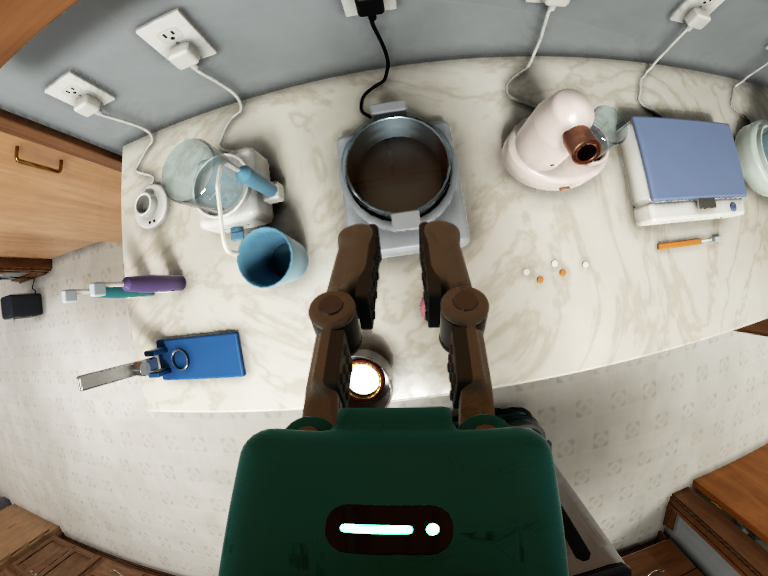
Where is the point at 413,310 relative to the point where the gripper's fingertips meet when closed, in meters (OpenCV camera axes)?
(0.041, 0.044, 0.460)

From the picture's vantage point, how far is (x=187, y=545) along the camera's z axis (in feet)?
5.183

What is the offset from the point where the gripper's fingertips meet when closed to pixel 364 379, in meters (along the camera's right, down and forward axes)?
(-0.037, 0.157, 0.466)

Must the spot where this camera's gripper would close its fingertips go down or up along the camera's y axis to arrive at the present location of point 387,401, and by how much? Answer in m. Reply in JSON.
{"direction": "down", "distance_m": 0.178}

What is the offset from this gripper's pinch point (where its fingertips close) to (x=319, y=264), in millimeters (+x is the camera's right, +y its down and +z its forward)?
(-110, -29, 472)

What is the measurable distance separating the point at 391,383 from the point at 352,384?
9.2cm

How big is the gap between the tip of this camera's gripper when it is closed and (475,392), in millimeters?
54

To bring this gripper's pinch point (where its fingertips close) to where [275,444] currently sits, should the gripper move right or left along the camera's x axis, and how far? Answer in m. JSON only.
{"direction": "left", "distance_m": 0.024}

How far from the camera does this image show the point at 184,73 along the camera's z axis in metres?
0.468

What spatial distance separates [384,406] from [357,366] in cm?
8.6

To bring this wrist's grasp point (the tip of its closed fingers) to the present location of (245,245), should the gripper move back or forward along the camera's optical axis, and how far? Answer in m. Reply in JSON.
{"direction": "forward", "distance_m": 0.384}

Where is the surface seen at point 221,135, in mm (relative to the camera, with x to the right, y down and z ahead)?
(-300, -282, 597)

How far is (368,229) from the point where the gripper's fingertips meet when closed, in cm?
1.5

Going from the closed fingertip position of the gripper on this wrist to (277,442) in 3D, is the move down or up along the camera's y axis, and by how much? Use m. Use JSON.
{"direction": "down", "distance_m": 0.035}

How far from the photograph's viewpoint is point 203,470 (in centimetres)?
154.5

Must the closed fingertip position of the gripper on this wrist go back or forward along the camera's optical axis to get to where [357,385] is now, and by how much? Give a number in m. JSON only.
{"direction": "forward", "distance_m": 0.467}

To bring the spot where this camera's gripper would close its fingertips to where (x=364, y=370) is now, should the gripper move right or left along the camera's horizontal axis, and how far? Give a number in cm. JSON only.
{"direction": "left", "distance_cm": 3.7}

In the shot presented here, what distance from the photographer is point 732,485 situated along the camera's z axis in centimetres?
110.2

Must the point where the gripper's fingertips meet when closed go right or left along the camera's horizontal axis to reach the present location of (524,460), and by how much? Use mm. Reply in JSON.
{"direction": "right", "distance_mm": 18}

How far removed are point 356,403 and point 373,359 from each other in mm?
113
